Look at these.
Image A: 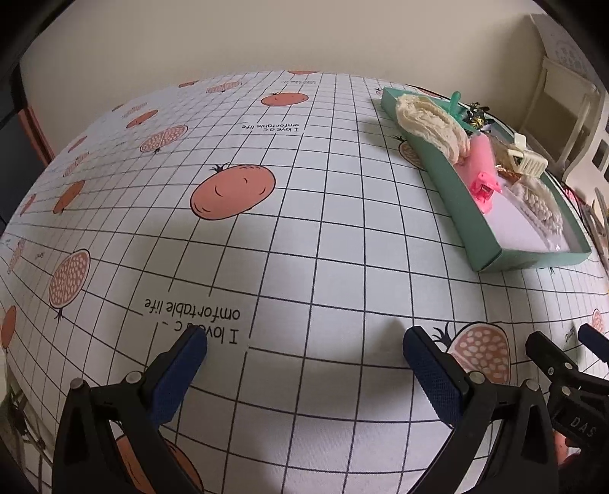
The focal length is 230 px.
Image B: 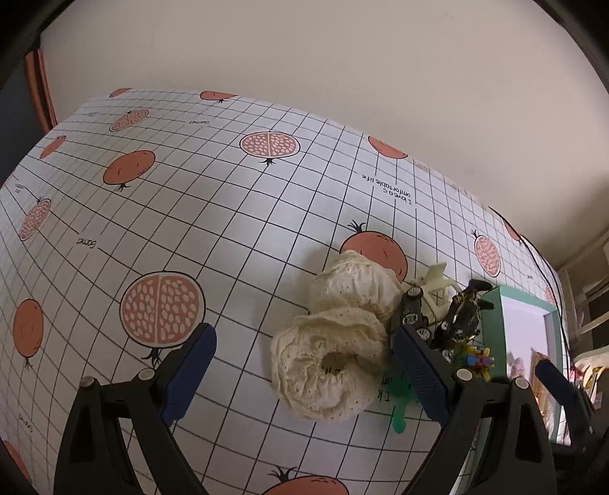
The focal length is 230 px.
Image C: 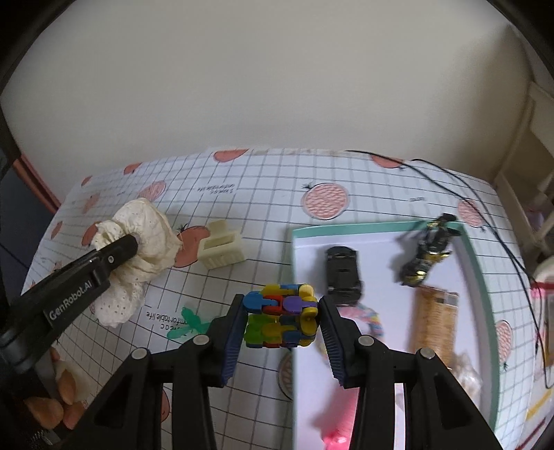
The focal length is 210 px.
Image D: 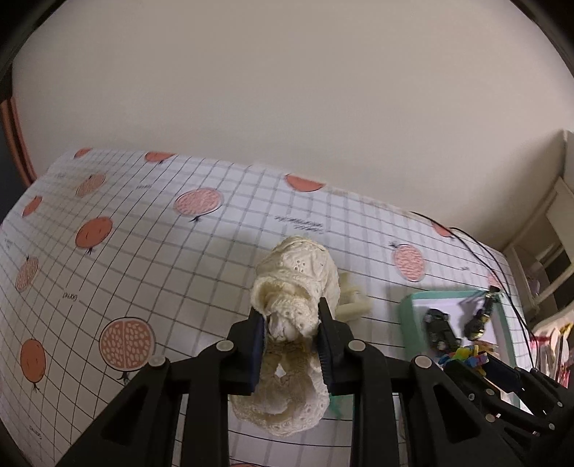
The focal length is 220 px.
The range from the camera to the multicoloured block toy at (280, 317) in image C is 4 in.
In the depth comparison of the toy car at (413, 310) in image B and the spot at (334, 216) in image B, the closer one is the toy car at (413, 310) in image B.
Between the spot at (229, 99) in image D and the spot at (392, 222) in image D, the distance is 15 in.
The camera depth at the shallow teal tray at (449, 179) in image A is 6 in.
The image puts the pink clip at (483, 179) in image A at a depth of 5 in.
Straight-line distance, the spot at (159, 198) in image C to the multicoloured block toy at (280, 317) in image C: 13 in.
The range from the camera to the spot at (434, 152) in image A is 7 in.
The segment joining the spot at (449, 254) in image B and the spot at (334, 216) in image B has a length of 6 in.
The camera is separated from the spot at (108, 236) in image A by 6 in.
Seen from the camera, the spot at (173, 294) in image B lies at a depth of 6 in.
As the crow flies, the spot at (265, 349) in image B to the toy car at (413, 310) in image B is 4 in.
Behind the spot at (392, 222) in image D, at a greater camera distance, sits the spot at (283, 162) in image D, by 4 in.
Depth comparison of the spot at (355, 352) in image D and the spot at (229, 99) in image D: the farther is the spot at (229, 99) in image D.
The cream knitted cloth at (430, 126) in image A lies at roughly 6 in from the camera.
